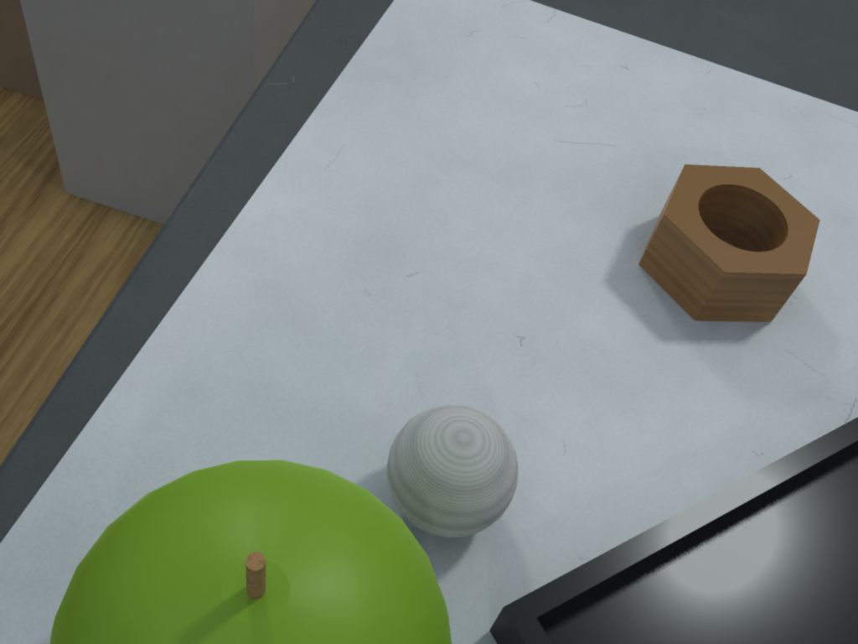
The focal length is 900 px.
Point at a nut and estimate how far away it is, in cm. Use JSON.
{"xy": [741, 222], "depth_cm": 25.4}
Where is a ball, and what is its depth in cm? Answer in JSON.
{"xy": [452, 470], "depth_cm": 17.4}
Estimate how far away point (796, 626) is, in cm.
18.9
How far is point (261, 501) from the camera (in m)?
0.133
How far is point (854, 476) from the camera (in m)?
0.214
